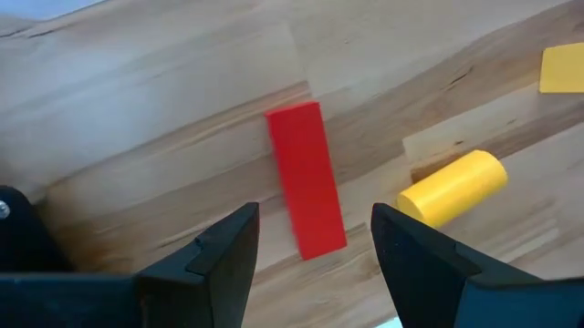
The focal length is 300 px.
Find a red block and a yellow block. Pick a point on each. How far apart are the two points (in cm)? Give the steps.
Red block: at (295, 122), depth ~ 16.6 cm
Yellow block: at (444, 195), depth ~ 17.7 cm
Offset in the image plane ~ 10.0 cm
Depth offset = 17.7 - 16.6 = 1.1 cm
Total distance = sqrt(offset in the image plane**2 + depth offset**2) = sqrt(10.0**2 + 1.1**2) = 10.1 cm
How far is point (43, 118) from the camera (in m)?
0.15
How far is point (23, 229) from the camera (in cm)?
14.0
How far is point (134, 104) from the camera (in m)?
0.15
